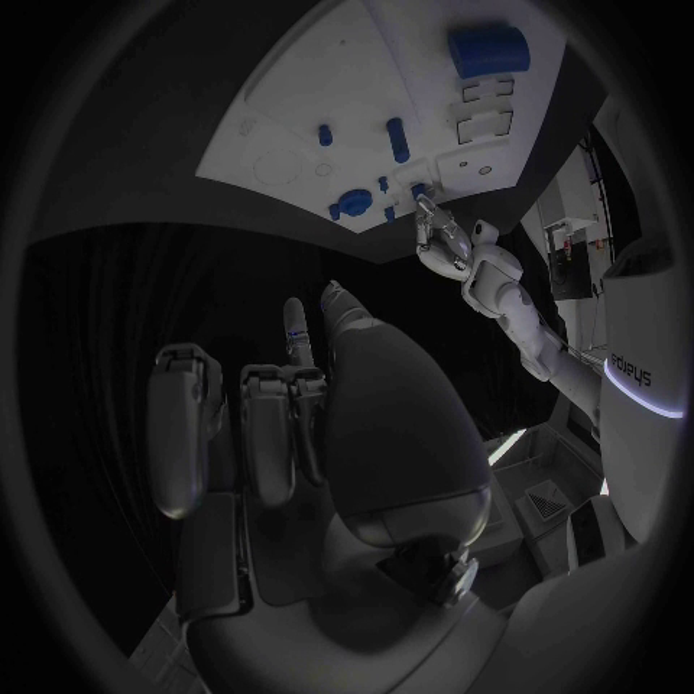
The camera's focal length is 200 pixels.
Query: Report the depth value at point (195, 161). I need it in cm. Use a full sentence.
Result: Point (195, 161) sits 14.4 cm from the camera.
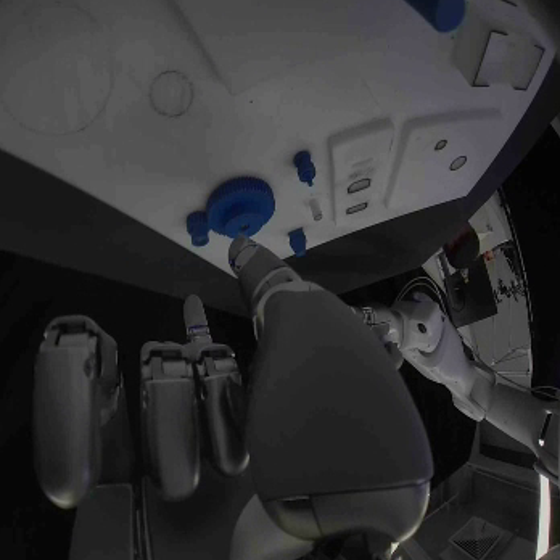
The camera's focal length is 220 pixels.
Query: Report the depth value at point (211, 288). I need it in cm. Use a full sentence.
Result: Point (211, 288) sits 37.7 cm from the camera.
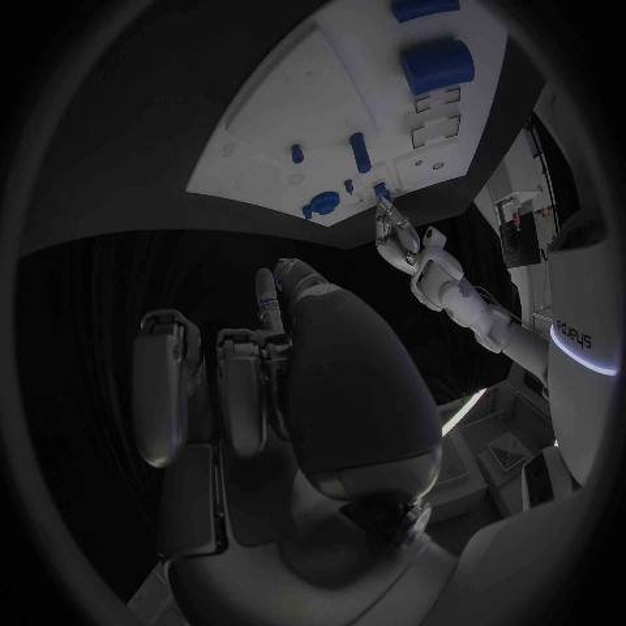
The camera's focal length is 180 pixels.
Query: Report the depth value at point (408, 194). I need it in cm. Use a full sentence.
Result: Point (408, 194) sits 36.6 cm from the camera.
